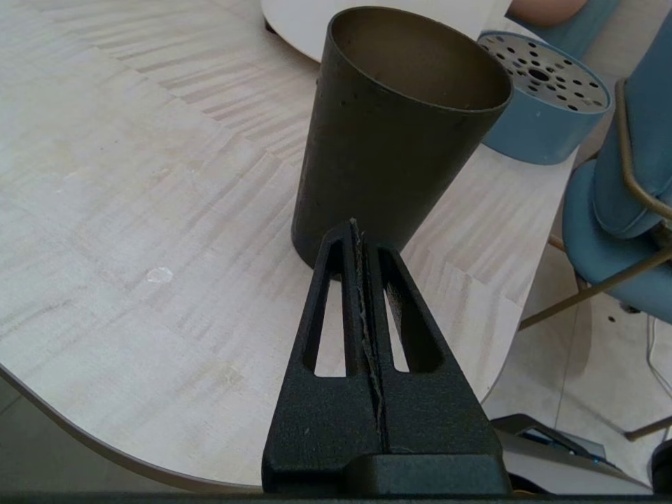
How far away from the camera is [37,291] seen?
0.673 feet

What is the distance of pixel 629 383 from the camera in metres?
1.296

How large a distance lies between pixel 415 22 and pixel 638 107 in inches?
34.47

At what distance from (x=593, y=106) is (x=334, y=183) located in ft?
0.895

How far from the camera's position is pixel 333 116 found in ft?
0.615

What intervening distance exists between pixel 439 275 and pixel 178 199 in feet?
0.537

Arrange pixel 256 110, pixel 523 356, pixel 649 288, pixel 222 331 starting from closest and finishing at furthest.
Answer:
1. pixel 222 331
2. pixel 256 110
3. pixel 649 288
4. pixel 523 356

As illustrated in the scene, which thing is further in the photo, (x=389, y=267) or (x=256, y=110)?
(x=256, y=110)

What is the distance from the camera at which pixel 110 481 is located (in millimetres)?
794

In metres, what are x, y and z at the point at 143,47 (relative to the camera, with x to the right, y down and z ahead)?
(-0.162, -0.173, 0.377)

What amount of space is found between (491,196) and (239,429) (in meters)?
0.258

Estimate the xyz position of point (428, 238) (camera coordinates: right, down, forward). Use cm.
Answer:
(6.0, -0.9, 30.4)

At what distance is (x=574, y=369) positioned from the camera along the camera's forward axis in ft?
4.167

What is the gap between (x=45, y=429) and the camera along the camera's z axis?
823 mm

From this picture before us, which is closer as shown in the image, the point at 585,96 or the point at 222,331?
the point at 222,331

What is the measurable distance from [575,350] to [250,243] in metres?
1.313

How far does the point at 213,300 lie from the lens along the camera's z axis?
8.93 inches

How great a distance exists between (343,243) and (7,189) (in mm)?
215

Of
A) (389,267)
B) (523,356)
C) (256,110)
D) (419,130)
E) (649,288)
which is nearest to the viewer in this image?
(389,267)

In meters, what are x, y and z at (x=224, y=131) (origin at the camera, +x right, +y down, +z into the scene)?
(-0.080, -0.086, 0.324)

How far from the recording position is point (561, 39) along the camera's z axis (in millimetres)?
1143

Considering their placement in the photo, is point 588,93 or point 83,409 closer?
point 83,409

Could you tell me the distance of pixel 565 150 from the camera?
1.240ft
